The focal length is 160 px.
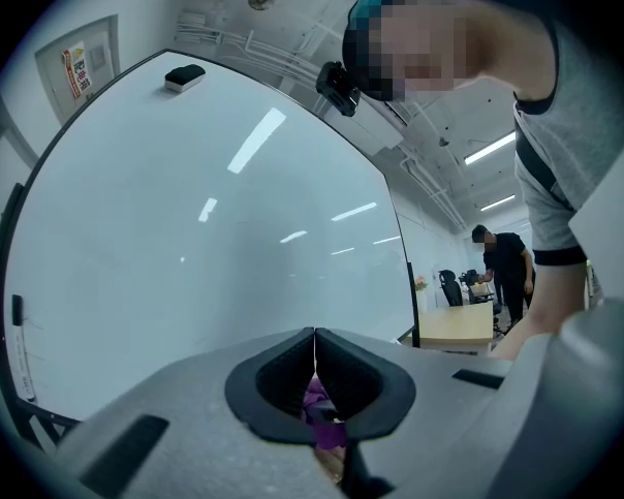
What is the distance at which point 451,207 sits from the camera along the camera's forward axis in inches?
122.09

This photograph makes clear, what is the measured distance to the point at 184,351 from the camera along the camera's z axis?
0.481ft

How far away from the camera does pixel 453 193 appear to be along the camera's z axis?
374.0cm

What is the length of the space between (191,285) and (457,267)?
5.79m

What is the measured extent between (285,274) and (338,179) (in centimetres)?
37.7

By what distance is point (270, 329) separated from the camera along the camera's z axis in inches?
9.15

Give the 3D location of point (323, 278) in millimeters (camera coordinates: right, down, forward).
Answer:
(26, 64, 336)

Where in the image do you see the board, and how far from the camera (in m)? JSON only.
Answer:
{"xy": [189, 227], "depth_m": 0.192}

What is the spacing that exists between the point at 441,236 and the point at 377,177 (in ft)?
13.28

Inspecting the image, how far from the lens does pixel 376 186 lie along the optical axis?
2.376 feet

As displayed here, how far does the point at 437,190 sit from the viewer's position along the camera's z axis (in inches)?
103.00

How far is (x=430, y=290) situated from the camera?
2304mm

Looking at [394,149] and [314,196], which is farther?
[394,149]

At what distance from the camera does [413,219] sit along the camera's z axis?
2634 millimetres

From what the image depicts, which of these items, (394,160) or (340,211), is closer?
(340,211)

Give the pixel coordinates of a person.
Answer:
(509, 269)

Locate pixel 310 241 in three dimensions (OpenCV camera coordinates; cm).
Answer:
(-0.3, -1.8, 33.9)

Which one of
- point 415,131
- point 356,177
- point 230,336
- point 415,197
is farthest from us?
point 415,197

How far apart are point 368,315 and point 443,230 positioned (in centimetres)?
490.3
